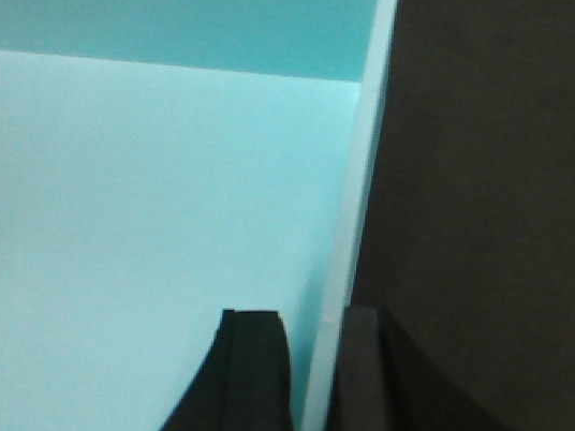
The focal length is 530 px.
(1) Which is further into the scene, the blue bin at pixel (118, 198) or the spot at pixel (469, 324)? Answer in a sentence.
Solution: Of the blue bin at pixel (118, 198) and the spot at pixel (469, 324), the one farther from the camera is the spot at pixel (469, 324).
(2) Which is further into the scene, the spot at pixel (379, 49) or the spot at pixel (191, 237)? Answer in a sentence.
Solution: Of the spot at pixel (379, 49) and the spot at pixel (191, 237), the one farther from the camera is the spot at pixel (191, 237).
(3) Which is further into the scene, the spot at pixel (46, 249) or the spot at pixel (443, 155)? Answer in a sentence.
Solution: Of the spot at pixel (46, 249) and the spot at pixel (443, 155), the one farther from the camera is the spot at pixel (443, 155).
(4) Measure how far the blue bin at pixel (118, 198) and the spot at pixel (443, 155) are from each other. I need it in centimeters. Answer in a sentence.
Solution: The straight-line distance between the blue bin at pixel (118, 198) and the spot at pixel (443, 155) is 34.5 centimeters.
(5) Tell me if the spot at pixel (80, 381) is beyond 9.3 centimeters from the camera. Yes or no?
Solution: Yes
(6) Give me the range from the camera to the spot at pixel (342, 33). I need it in centimeters. Answer in a sentence.
Solution: From the lens, the spot at pixel (342, 33) is about 20.5 centimeters away.
